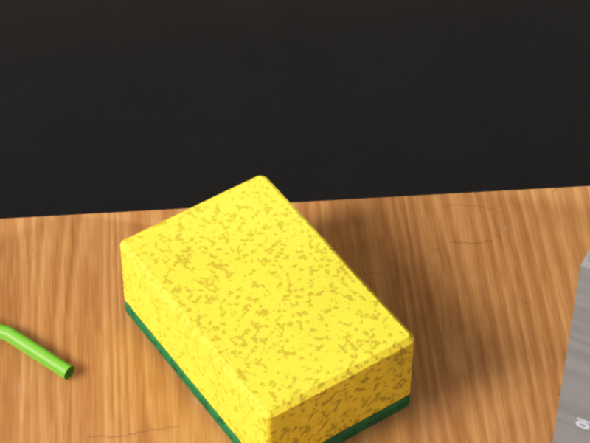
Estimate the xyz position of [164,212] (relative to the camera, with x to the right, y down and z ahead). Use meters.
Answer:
(-0.054, -0.004, 0.864)

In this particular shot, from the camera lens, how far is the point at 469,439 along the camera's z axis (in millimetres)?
786

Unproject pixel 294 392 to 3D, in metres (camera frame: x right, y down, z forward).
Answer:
(0.000, 0.061, 0.749)

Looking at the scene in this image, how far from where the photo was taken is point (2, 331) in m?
0.813

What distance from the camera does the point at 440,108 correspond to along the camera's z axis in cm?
95.9

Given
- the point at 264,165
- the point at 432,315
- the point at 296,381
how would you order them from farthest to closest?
the point at 264,165 → the point at 432,315 → the point at 296,381

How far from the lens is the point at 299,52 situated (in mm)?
926

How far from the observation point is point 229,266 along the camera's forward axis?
789 mm

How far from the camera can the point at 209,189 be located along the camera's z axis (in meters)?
0.985

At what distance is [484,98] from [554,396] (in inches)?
7.84

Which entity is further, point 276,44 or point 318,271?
point 276,44

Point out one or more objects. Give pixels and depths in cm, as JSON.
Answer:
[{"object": "sponge", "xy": [266, 320], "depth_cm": 77.2}]

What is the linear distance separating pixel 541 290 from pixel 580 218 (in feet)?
0.143

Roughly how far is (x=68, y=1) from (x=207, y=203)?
5.30 inches

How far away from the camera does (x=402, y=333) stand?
768 mm

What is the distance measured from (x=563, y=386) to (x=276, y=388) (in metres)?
0.273

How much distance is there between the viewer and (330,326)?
2.526 ft

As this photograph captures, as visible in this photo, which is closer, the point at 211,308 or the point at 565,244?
the point at 211,308
